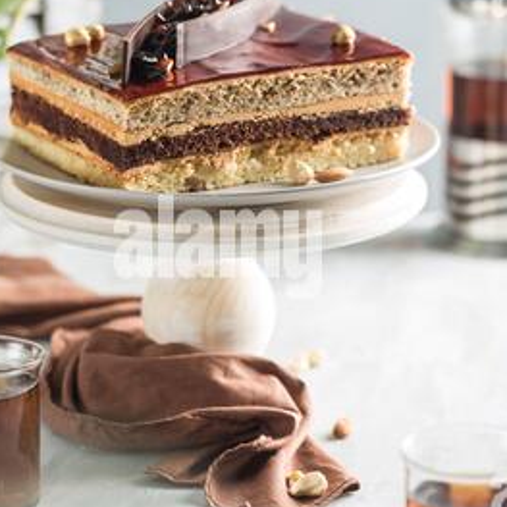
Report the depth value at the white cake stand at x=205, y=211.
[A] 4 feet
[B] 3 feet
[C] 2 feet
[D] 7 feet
[A] 4 feet
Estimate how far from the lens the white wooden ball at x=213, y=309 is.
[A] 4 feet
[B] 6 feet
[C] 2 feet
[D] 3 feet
[A] 4 feet
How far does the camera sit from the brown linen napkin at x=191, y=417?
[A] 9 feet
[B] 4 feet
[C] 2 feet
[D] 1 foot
[B] 4 feet
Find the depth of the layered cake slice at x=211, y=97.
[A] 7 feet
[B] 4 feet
[B] 4 feet
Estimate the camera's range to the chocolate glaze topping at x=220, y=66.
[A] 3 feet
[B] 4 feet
[B] 4 feet
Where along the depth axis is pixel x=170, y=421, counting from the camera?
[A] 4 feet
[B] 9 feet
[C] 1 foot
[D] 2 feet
[A] 4 feet
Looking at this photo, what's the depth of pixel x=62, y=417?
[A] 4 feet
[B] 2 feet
[A] 4 feet
